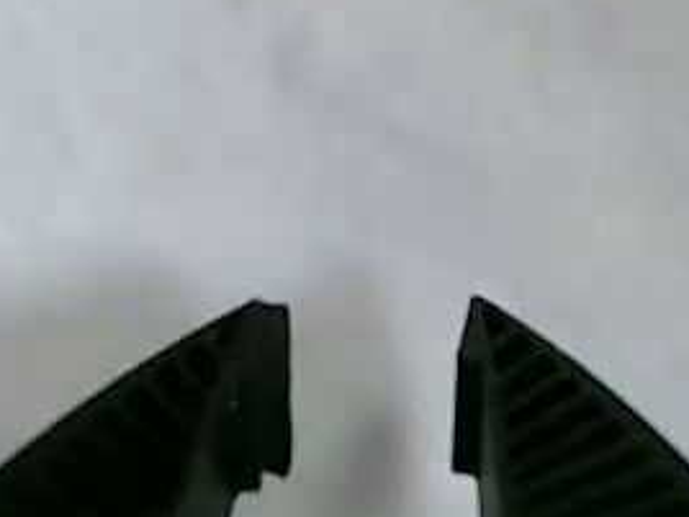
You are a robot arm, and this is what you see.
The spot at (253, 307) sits 13cm from the camera.
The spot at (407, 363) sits 14cm from the camera.
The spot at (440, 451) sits 14cm from the camera.
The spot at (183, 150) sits 14cm from the camera.
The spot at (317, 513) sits 14cm from the camera.
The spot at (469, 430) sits 12cm from the camera.
